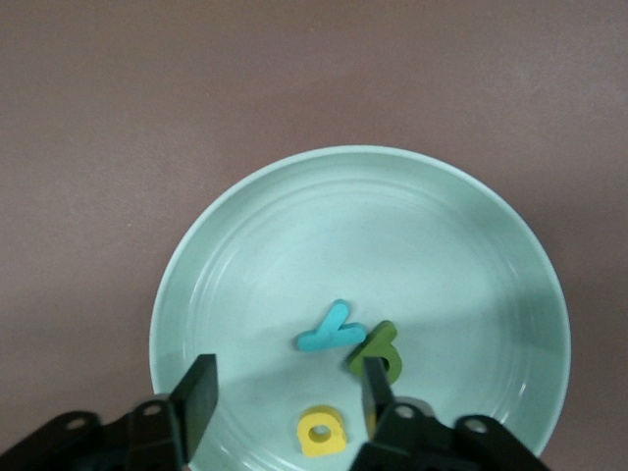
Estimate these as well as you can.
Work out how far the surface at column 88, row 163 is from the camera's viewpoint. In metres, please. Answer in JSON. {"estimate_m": 0.200}
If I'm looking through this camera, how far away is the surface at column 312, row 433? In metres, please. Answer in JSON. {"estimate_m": 0.202}
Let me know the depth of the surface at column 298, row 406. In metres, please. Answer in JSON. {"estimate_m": 0.203}
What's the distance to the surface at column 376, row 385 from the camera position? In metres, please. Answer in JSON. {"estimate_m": 0.130}
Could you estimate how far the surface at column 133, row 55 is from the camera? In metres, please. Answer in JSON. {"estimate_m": 0.194}
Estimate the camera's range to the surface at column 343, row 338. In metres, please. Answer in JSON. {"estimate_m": 0.194}
